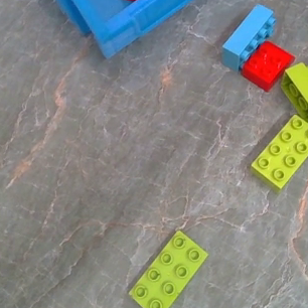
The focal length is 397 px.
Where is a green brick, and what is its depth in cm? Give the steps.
Location: (169, 273)
Opposite edges: (151, 263), (185, 288)
Size in the image = sqrt((185 - 151)^2 + (288 - 263)^2) = 42 px
True size ≈ 3.3 cm
Distance = focal length * true size / size in the image = 397 * 3.3 / 42 = 31.2 cm
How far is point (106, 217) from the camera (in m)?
0.350
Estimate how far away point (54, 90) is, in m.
0.415
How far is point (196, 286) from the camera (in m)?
0.318
